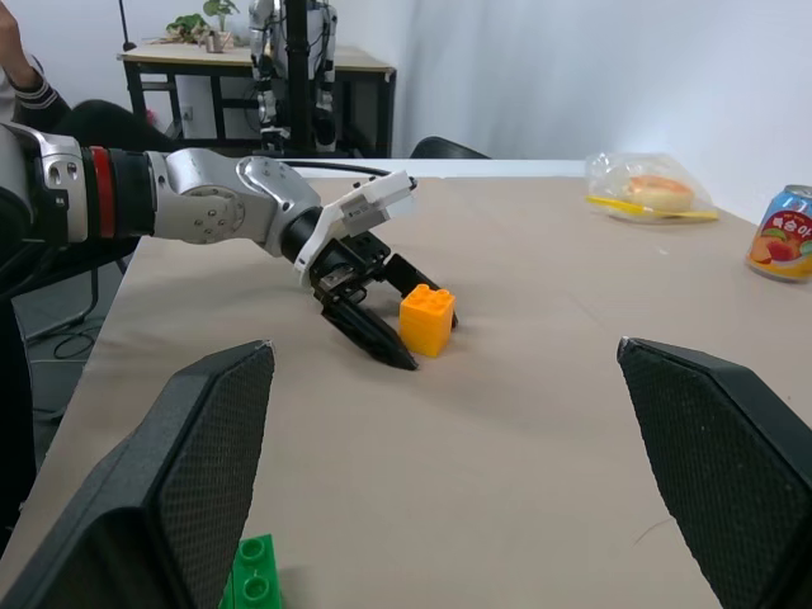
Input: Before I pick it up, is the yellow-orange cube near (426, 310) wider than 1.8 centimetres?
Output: yes
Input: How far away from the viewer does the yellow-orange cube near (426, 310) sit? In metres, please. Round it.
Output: 0.34 metres
